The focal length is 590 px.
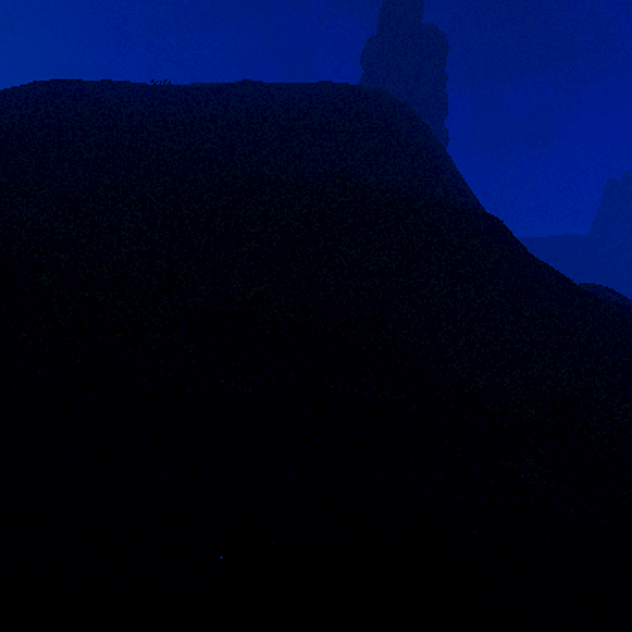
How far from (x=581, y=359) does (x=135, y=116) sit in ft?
91.6

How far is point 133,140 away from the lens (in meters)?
31.6

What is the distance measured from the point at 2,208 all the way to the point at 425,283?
15579 millimetres

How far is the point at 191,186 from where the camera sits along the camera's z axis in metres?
27.0

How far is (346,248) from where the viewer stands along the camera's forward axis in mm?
22813

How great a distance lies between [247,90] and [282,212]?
24927 mm

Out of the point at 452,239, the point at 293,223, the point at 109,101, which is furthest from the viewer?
the point at 109,101

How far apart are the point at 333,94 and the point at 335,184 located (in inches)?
748

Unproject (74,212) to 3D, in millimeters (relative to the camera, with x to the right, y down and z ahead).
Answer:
(-8754, -3948, 23473)

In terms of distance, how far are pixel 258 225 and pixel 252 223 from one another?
0.23 metres

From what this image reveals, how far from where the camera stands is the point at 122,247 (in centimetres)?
2104

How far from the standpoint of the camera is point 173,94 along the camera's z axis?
140 feet

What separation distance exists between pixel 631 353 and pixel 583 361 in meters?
2.70

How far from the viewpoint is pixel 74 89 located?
1551 inches

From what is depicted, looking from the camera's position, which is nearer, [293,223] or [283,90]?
[293,223]

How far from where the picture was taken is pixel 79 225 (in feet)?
74.3

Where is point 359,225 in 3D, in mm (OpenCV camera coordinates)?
(1843, -3779, 24238)

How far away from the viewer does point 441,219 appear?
26.8 meters

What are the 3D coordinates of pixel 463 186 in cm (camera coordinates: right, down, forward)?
(1132, -988, 4315)

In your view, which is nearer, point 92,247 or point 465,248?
point 92,247

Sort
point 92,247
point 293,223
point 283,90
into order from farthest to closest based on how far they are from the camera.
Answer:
point 283,90
point 293,223
point 92,247

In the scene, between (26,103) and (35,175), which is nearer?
(35,175)

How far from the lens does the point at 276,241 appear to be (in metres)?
21.9
